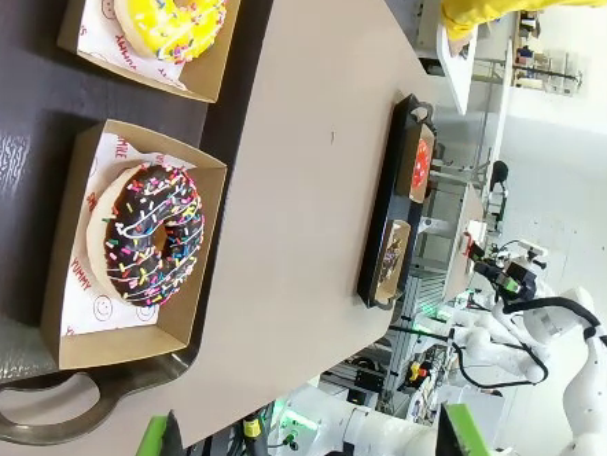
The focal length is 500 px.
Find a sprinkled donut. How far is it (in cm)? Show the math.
Location: (151, 235)
Opposite edges: (134, 305), (155, 165)
Size in pixels = √((155 − 134)² + (305 − 165)²) = 142 px
Actual size ≈ 8.9 cm
Depth = focal length × actual size / size in pixels = 500 × 8.9 / 142 = 31.3 cm
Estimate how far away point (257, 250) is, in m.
0.51
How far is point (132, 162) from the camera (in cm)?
29.6
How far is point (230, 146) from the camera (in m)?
0.39
